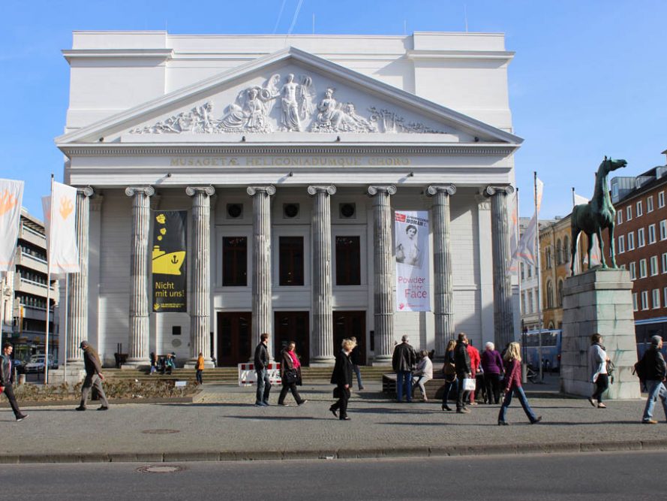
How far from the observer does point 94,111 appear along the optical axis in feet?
145

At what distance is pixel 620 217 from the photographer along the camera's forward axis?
75592mm

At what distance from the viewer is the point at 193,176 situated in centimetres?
3966

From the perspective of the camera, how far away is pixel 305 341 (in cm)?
4221

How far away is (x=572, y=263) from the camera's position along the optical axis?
2446 cm

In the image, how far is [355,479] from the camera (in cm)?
1070

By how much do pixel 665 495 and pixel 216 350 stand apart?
33.5 m

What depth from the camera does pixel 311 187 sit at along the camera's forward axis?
3962cm

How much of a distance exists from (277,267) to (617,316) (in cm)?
2341

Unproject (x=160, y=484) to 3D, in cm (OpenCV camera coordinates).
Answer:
(-225, 303, 1044)

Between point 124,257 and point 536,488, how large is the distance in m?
34.6

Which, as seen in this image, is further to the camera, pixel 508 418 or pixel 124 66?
pixel 124 66

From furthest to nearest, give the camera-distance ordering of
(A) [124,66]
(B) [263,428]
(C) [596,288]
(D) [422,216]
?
(A) [124,66]
(D) [422,216]
(C) [596,288]
(B) [263,428]

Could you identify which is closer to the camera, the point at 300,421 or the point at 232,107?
the point at 300,421

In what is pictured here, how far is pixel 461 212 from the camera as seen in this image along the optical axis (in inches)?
1690

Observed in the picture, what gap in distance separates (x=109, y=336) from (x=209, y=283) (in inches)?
240

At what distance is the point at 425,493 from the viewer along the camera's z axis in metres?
9.63

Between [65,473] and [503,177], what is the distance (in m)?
32.2

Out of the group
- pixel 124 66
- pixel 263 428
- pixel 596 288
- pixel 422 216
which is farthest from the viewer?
pixel 124 66

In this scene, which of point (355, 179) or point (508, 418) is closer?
point (508, 418)

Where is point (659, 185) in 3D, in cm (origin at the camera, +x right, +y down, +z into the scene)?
(2711, -544, 6716)

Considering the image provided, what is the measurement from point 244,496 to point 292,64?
33.6m

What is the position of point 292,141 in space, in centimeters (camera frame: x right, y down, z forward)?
(-200, -536, 3955)
